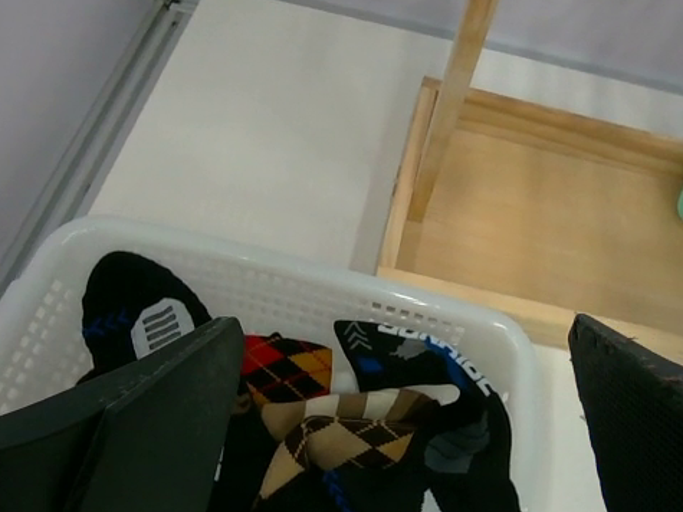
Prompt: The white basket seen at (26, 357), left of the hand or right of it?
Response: left

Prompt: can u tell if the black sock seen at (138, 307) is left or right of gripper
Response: left

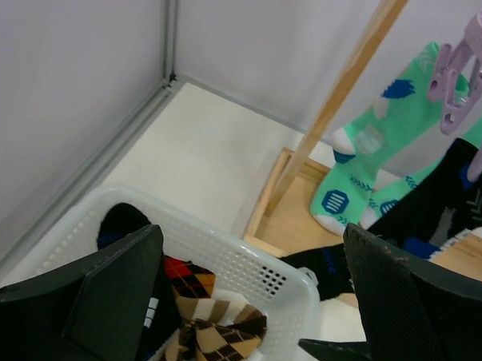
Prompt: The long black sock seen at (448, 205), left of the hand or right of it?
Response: right

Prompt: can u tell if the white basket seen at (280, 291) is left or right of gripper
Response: right

